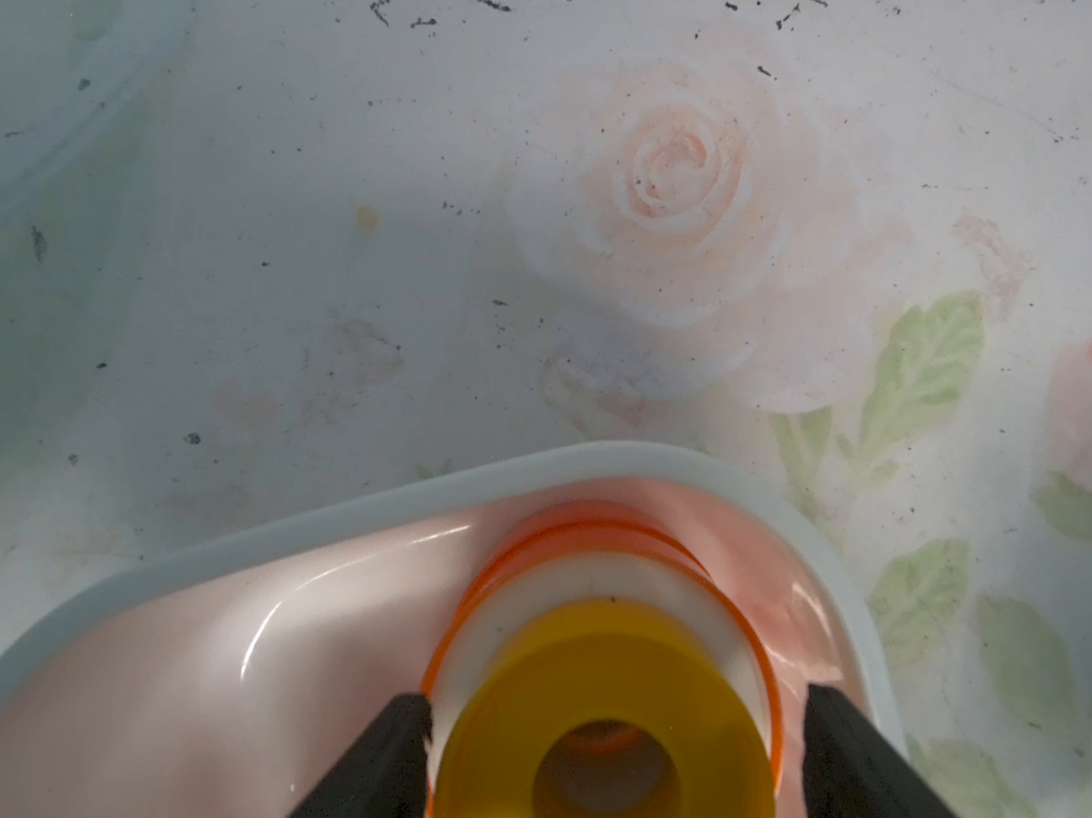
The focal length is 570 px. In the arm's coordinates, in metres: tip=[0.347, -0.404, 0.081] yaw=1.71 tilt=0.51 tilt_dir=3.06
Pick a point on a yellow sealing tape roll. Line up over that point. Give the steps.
Yellow sealing tape roll: pixel (600, 659)
Going straight down, the gripper lands at: (614, 699)
Gap right in the picture ~ -0.004 m
Gap up in the picture ~ 0.010 m
Picture right, in the arm's axes = (cos(yaw), sin(yaw)) = (cos(1.71), sin(1.71)) = (-0.139, 0.990)
Picture up, in the arm's axes = (-sin(yaw), cos(yaw)) = (-0.990, -0.139)
Move = gap right * picture right + gap up * picture up = -0.004 * (-0.139, 0.990) + 0.010 * (-0.990, -0.139) = (-0.009, -0.005) m
Goal = tip + move = (0.347, -0.404) + (-0.009, -0.005) = (0.338, -0.409) m
Distance to move = sqrt((-0.009)**2 + (-0.005)**2) = 0.010 m
Lined up before the move (within 0.02 m)? 0.010 < 0.02, so yes
